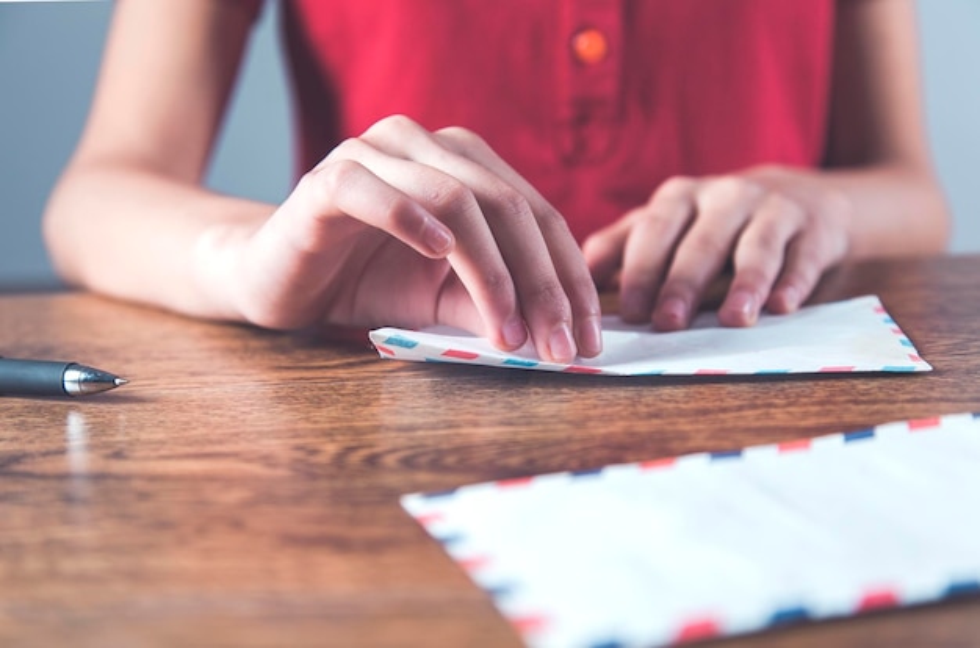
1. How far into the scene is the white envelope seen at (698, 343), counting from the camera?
69.7 centimeters
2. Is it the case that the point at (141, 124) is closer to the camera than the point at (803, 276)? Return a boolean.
False
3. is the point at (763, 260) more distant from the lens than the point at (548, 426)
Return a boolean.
True
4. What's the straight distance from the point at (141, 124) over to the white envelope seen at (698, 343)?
40.9 centimeters
